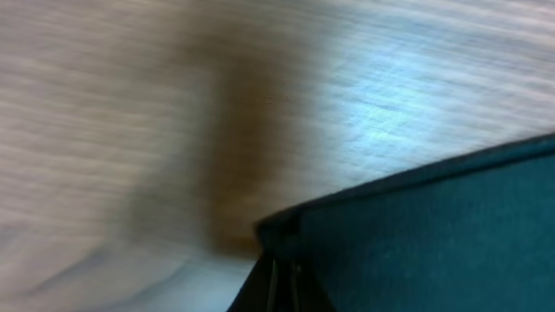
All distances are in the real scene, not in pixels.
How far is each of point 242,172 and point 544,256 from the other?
0.102 m

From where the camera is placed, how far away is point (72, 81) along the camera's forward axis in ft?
0.316

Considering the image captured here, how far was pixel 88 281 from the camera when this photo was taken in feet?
0.351

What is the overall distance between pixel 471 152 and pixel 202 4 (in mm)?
93

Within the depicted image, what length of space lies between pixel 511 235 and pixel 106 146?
134 millimetres

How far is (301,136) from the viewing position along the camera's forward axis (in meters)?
0.096

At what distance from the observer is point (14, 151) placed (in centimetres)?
10.1

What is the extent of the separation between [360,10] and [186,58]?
0.054 metres

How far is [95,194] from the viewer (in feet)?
0.334

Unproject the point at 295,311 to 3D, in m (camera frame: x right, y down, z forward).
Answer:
(0.004, 0.032, 0.062)

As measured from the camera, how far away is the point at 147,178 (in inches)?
3.94

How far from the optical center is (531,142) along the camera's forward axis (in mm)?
90

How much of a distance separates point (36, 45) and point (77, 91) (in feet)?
0.060

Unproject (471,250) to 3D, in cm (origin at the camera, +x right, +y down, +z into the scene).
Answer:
(6.3, 3.1, 9.6)

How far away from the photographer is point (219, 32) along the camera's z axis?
0.092 metres

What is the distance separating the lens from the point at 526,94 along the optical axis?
9.0cm

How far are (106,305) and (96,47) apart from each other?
0.088 meters

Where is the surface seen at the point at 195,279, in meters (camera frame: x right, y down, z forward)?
(-0.028, 0.043, 0.105)
